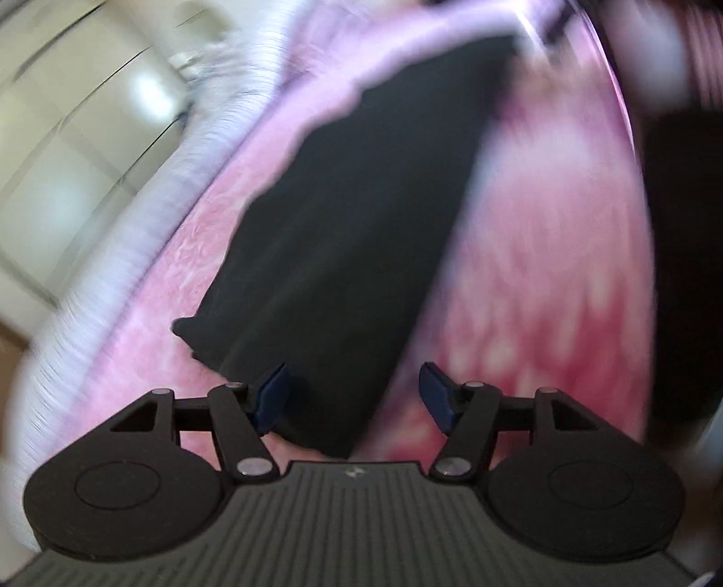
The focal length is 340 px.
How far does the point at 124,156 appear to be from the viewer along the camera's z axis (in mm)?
1622

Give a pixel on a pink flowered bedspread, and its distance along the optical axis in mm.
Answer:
(542, 270), 172 mm

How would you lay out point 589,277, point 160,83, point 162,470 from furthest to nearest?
point 160,83 → point 589,277 → point 162,470

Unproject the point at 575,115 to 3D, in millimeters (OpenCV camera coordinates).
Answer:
(184, -153, 218)

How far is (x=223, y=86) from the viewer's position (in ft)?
3.438

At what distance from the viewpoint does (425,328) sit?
0.637 ft

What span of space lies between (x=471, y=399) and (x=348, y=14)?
1.440m

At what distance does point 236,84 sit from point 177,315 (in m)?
0.937

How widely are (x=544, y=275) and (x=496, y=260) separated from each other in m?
0.033

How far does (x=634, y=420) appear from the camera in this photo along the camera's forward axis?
10.2cm

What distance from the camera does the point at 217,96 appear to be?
106.5 centimetres

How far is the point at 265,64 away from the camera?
0.884 m

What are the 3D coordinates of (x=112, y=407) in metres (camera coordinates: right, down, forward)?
(-0.429, 0.196, 0.442)

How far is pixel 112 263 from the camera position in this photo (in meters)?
0.599

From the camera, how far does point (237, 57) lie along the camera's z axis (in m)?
1.003

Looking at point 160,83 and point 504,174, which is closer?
point 504,174

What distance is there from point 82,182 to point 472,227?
87.30 inches

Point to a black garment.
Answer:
[351,234]

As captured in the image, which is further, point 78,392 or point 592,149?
point 78,392
